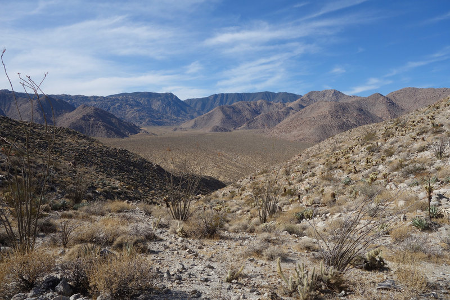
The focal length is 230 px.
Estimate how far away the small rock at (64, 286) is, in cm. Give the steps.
Edge pixels: (63, 277), (63, 295)
Physical size ≈ 24.3 cm
Apparent size = 295 - 277 = 18 px
Depth = focal length · physical size / apparent size = 230 · 24.3 / 18 = 310.5 cm
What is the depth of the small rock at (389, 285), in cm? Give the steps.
Edge pixels: (376, 287), (401, 287)
Physical size ≈ 35.4 cm
Apparent size = 401 - 376 = 25 px
Depth = focal length · physical size / apparent size = 230 · 35.4 / 25 = 325.7 cm
